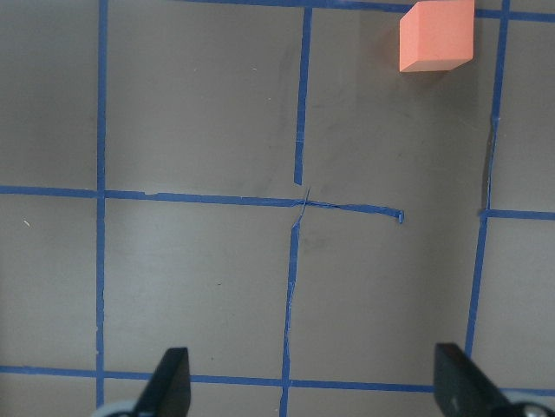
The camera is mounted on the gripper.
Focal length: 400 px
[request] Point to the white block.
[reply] I don't see the white block anywhere in the frame.
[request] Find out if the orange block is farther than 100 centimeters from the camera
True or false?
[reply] False.
